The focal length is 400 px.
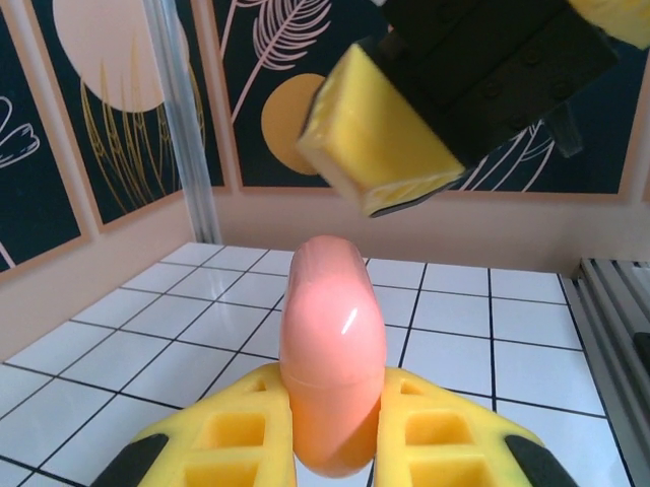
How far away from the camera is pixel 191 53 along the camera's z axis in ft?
2.481

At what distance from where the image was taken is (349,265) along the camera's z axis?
0.289ft

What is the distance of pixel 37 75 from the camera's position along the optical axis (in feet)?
1.785

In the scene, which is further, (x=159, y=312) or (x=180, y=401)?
(x=159, y=312)

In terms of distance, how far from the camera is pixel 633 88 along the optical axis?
1.811 ft

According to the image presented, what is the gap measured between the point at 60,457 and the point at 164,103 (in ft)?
2.035

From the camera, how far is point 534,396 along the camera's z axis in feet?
1.333

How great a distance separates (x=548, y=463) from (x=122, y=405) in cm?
48.1

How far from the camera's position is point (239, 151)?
0.806 m

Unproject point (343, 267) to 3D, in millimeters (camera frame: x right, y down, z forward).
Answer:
(4, 5, 86)

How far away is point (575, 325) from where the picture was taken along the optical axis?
19.91 inches

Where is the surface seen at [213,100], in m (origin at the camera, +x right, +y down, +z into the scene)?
(-0.213, -0.283, 0.781)

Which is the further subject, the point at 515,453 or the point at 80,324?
the point at 80,324

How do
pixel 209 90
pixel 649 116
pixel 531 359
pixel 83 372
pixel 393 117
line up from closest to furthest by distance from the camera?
pixel 393 117
pixel 531 359
pixel 83 372
pixel 649 116
pixel 209 90

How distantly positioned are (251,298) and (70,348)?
0.830 ft

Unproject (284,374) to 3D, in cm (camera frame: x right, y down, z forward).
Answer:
(-0.7, 2.5, 7.7)

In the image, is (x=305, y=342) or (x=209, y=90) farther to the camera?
(x=209, y=90)

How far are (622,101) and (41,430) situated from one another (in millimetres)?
832

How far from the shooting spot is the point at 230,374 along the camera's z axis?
0.472 metres

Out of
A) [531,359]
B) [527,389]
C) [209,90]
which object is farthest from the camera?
[209,90]

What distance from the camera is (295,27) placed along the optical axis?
67.7cm

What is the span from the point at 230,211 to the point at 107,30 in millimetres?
384

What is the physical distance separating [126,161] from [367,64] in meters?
0.677
